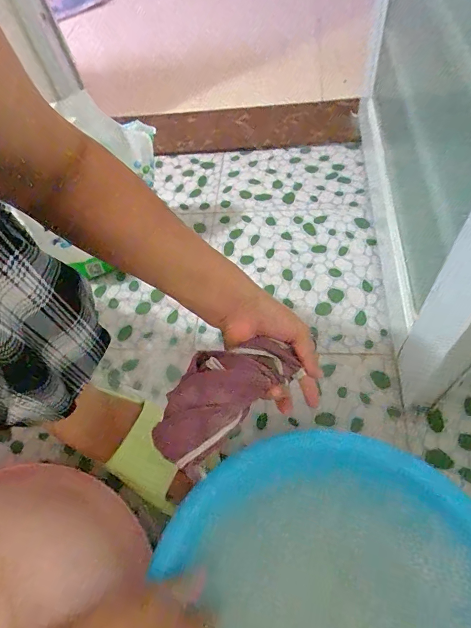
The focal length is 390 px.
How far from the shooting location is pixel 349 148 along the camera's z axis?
2.678ft

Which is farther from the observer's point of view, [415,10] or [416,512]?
[415,10]

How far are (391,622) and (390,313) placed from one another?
381mm

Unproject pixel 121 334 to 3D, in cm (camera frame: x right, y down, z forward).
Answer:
(-19.1, 3.4, 64.8)

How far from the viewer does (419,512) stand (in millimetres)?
387

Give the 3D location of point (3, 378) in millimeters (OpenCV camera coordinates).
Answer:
(-145, 40, 241)

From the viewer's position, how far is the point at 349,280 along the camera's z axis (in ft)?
2.079

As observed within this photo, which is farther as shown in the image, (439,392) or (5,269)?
(439,392)

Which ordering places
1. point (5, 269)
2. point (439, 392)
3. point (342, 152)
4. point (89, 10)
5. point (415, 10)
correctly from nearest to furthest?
point (5, 269) < point (439, 392) < point (415, 10) < point (342, 152) < point (89, 10)

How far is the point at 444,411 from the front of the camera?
1.616 feet

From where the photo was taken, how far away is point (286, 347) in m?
0.389

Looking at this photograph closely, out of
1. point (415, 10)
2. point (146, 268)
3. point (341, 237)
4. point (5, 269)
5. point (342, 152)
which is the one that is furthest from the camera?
point (342, 152)

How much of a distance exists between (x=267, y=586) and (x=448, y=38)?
809 millimetres

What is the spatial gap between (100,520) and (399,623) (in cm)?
34.3

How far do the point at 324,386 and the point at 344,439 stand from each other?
0.150 meters

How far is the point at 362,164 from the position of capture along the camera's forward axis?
0.780 metres

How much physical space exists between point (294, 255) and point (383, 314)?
18.4 cm

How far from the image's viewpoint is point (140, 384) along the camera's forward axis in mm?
592

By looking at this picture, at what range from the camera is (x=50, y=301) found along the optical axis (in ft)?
0.808

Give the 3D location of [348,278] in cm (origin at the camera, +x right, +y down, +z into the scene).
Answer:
(18.6, -5.9, 63.6)

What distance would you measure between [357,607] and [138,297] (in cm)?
52.6

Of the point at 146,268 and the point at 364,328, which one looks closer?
the point at 146,268

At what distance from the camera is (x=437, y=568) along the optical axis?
1.231ft
